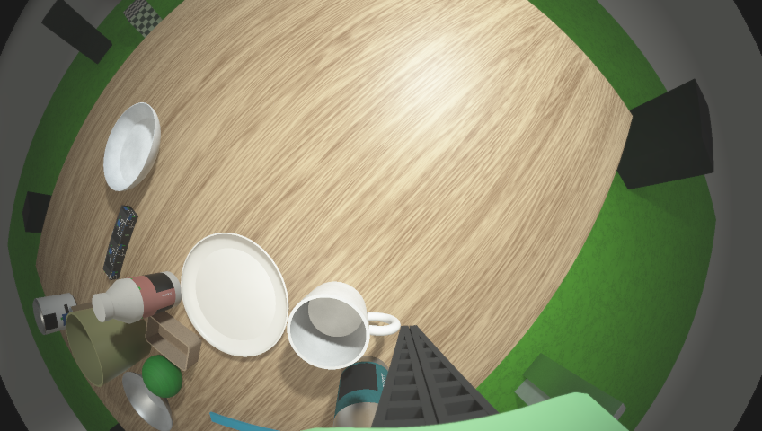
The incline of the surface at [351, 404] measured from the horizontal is 90°.
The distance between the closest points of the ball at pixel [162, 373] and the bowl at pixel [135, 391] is 1.1 cm.
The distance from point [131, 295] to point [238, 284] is 13.8 cm.
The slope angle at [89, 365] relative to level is 88°.
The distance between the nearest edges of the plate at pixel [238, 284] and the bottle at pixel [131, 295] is 1.0 cm.
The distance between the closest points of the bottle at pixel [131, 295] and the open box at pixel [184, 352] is 1.2 cm.
